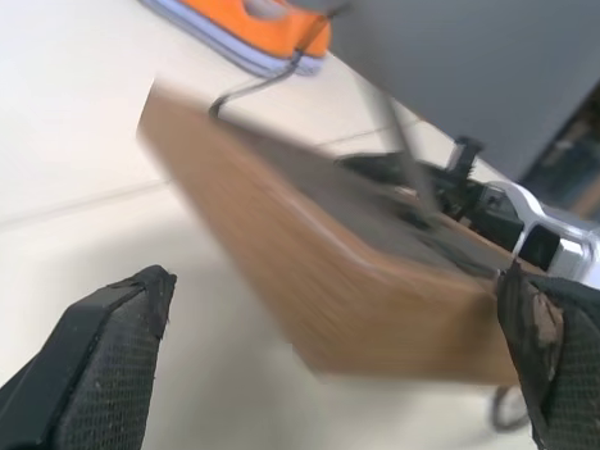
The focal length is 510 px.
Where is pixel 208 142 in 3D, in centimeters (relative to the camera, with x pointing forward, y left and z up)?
(13.8, 2.5, 2.2)

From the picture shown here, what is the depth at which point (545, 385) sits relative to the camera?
84mm

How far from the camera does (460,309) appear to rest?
97 mm

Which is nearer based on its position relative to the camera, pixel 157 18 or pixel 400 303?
pixel 400 303

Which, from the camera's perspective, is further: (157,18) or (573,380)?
(157,18)

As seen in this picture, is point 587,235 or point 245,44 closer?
point 587,235

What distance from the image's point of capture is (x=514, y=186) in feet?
0.80

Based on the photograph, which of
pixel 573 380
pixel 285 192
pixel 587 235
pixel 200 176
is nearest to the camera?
pixel 573 380

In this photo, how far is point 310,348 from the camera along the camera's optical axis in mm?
89

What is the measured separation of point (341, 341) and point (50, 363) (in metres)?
0.04

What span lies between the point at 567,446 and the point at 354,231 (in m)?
0.05

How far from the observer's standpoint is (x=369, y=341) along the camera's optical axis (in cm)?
8.7

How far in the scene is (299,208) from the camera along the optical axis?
9.8 cm

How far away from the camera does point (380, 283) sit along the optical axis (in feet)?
0.27

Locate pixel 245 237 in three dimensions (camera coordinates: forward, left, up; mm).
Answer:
(110, 12, -3)

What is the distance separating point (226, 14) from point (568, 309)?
55.8 centimetres

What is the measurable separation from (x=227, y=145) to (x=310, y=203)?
3.8 cm

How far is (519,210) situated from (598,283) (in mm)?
46

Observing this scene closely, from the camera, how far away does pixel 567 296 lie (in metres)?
0.08

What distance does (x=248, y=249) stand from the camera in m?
0.11

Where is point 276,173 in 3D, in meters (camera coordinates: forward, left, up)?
(0.114, 0.006, 0.012)

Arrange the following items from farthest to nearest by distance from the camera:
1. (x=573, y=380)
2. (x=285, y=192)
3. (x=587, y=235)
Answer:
(x=587, y=235) → (x=285, y=192) → (x=573, y=380)
